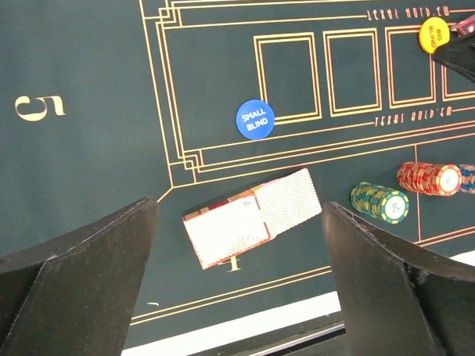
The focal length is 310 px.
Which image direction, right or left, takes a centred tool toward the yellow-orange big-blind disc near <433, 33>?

Right

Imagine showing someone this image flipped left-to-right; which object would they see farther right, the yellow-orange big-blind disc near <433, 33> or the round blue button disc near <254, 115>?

The round blue button disc

